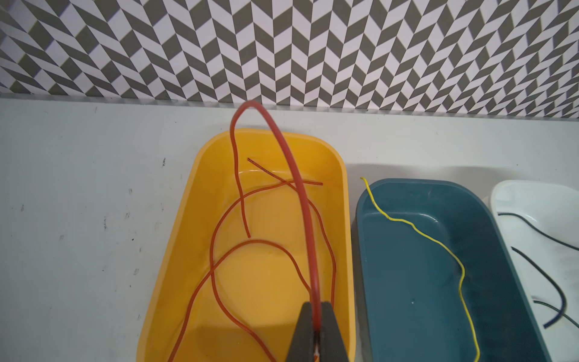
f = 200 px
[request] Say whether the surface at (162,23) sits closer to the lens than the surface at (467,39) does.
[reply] Yes
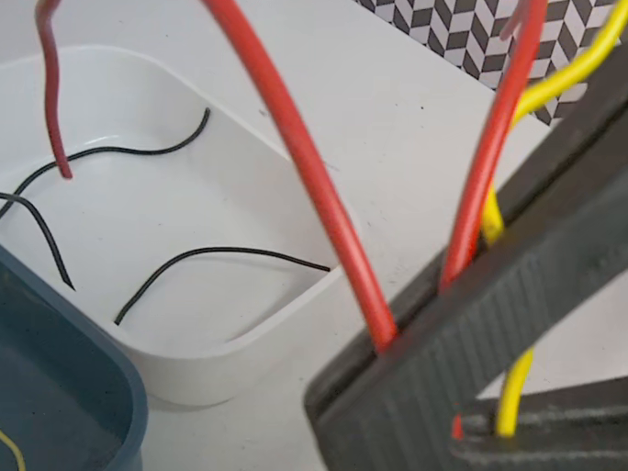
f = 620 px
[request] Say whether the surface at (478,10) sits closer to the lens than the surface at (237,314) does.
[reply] No
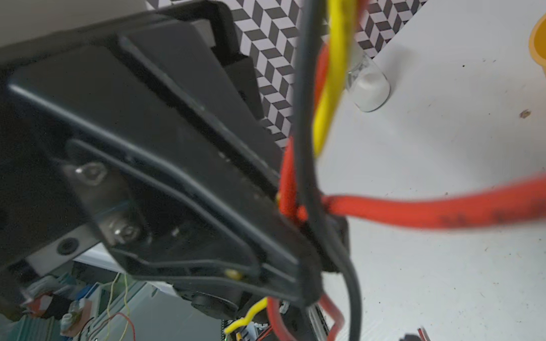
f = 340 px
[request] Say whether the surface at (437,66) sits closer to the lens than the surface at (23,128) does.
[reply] No
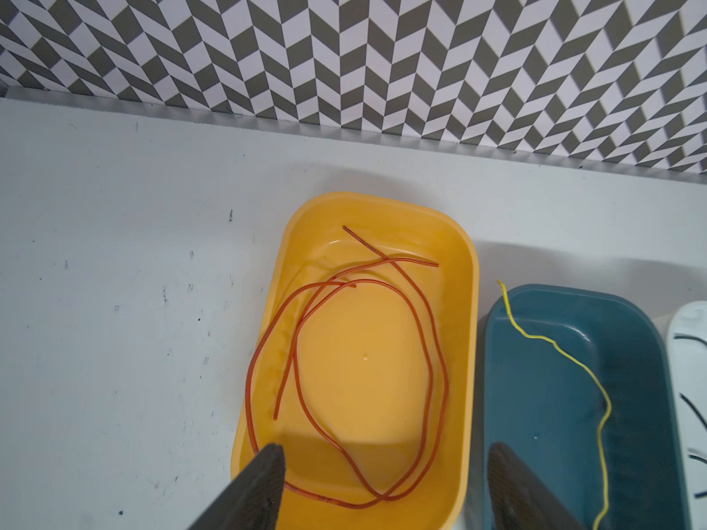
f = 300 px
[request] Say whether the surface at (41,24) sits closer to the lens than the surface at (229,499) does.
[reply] No
